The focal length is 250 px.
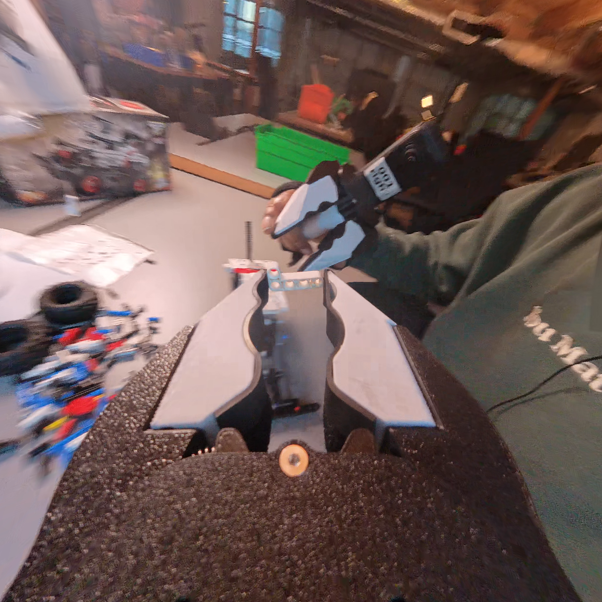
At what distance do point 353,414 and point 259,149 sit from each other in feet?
2.679

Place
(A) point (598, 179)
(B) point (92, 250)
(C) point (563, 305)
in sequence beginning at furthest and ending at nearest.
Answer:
(B) point (92, 250), (A) point (598, 179), (C) point (563, 305)

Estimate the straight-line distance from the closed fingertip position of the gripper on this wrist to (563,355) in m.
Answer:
0.220

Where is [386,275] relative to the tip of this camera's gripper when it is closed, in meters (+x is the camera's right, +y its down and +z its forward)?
(0.142, -0.028, 0.266)

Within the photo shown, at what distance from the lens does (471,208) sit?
1.053 metres

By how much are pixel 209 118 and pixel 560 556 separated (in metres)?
1.247

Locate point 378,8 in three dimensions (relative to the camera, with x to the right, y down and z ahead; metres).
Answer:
(1.236, -4.642, 4.006)

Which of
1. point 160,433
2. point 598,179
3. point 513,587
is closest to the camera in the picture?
point 513,587

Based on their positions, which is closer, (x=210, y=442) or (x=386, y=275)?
(x=210, y=442)

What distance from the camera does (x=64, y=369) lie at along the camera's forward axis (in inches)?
9.34

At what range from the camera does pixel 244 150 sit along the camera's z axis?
0.882 meters

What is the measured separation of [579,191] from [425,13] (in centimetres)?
607.8

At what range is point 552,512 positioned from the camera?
0.544 ft

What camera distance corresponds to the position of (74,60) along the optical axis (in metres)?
0.492

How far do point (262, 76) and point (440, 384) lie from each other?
370.4cm

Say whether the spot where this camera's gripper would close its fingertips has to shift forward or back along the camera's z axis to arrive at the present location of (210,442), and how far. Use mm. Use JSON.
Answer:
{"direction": "back", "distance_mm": 89}

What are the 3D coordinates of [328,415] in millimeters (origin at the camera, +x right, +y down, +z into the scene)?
(9, 36, 79)

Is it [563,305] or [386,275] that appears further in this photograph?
[386,275]

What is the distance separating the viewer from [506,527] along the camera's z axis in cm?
4.6

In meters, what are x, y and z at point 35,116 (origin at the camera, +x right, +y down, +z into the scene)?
(-0.269, -0.187, 0.255)

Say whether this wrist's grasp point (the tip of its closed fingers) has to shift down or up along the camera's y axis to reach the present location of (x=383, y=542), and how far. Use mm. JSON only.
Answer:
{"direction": "down", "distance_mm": 54}

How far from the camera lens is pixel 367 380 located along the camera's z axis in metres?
0.074

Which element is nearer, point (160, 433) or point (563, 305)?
point (160, 433)

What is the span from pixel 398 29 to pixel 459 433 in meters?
6.242

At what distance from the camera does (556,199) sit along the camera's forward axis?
0.886ft

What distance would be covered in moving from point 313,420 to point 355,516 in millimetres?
246

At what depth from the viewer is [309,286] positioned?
143mm
